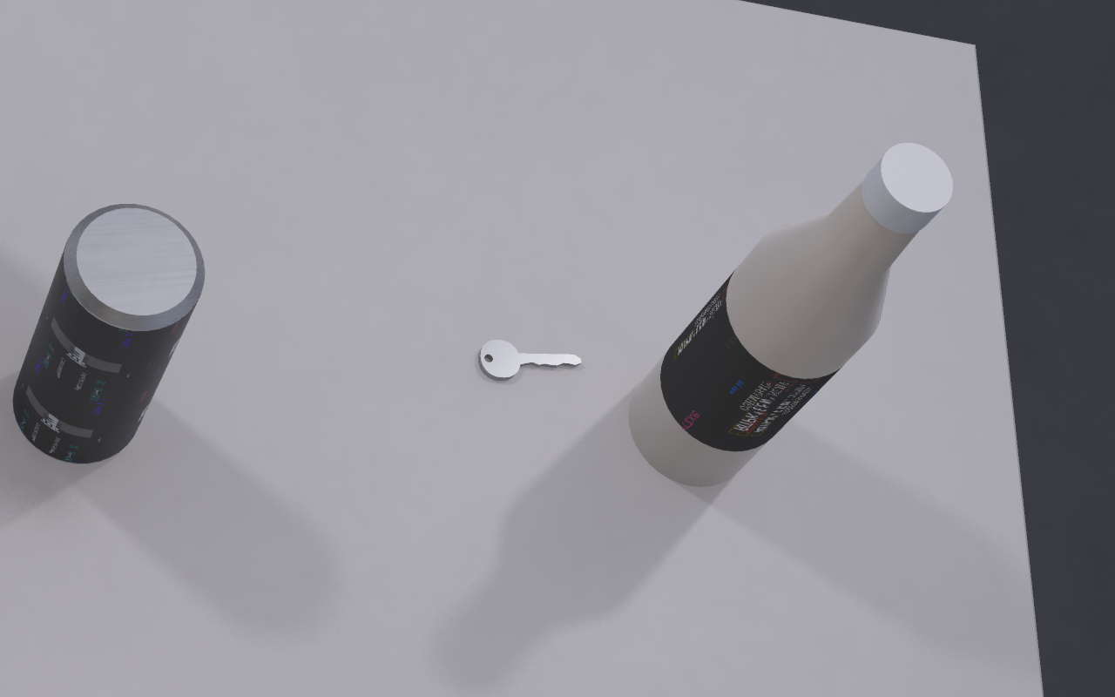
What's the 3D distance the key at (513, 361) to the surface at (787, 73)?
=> 23.3 cm
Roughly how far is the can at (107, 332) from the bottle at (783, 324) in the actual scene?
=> 26.8 cm
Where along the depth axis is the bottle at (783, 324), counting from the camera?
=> 103.3 cm
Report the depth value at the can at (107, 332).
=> 95.5 cm
